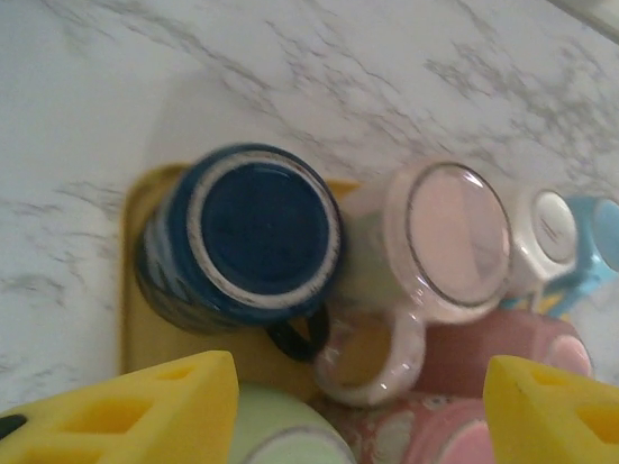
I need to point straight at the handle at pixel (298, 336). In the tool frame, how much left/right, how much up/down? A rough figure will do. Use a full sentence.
The in-plane displacement from the gripper axis to the handle at pixel (298, 336) amounts to 4cm left and 11cm down.
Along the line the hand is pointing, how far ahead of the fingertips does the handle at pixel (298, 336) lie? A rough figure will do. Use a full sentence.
The fingertips would draw level with the handle at pixel (298, 336) after a forward move of 13cm.
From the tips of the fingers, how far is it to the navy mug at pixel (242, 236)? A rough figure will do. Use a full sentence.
The distance separating the navy mug at pixel (242, 236) from the fingertips is 11cm.
